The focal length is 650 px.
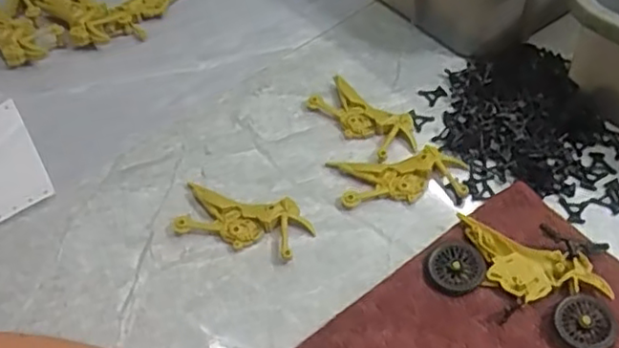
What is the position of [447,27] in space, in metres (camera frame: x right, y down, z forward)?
(0.125, -0.133, 0.585)

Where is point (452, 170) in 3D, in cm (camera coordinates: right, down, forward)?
(11.1, -0.3, 50.1)

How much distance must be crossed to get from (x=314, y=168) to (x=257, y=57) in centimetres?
15.2

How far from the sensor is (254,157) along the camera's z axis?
0.528 metres

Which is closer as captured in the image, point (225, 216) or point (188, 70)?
point (225, 216)

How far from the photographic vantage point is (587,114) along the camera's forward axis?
52.1 centimetres

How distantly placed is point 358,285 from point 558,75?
26.4cm

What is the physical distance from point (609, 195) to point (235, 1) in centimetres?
40.8

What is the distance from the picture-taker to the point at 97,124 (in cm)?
56.8

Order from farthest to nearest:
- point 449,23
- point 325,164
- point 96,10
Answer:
point 96,10 → point 449,23 → point 325,164

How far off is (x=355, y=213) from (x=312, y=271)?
0.057m

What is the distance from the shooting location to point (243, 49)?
62.0cm

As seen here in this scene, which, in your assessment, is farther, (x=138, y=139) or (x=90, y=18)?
(x=90, y=18)

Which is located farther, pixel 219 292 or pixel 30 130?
pixel 30 130

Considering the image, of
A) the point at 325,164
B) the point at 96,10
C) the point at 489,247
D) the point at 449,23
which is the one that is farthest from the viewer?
the point at 96,10

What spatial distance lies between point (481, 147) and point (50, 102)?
386 millimetres

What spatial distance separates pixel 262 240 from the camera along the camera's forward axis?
473 mm

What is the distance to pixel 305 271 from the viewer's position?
45.7 cm

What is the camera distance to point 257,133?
1.790 ft

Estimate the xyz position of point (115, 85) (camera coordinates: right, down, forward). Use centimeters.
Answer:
(-18.3, -8.3, 60.9)

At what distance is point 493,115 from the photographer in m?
0.523

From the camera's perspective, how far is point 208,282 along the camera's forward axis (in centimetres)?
45.4

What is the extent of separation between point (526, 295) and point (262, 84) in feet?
0.965
